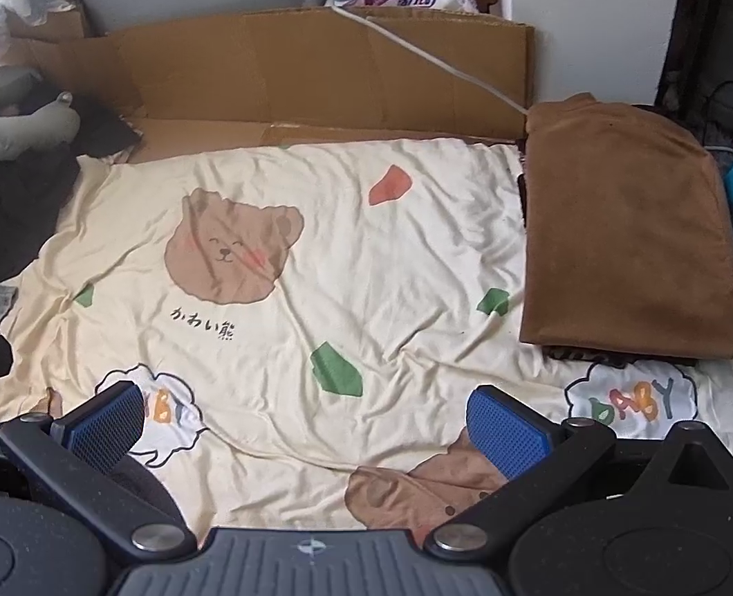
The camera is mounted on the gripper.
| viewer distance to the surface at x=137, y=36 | 797 millimetres |
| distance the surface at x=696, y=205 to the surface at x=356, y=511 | 530 millimetres |
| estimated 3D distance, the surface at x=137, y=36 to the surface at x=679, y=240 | 935 millimetres |
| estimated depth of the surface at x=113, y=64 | 863 millimetres |
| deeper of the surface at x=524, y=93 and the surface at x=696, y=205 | the surface at x=524, y=93 |
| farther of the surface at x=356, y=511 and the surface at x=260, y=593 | the surface at x=356, y=511 |
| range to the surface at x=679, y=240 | 522 millimetres |
